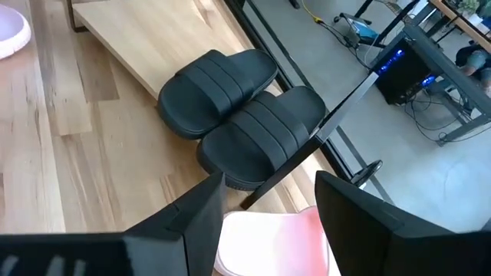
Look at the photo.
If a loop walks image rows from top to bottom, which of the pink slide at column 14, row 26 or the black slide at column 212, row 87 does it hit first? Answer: The pink slide.
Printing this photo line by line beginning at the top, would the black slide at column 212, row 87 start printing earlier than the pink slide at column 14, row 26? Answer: No.
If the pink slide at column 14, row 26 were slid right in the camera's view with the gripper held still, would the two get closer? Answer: Yes.
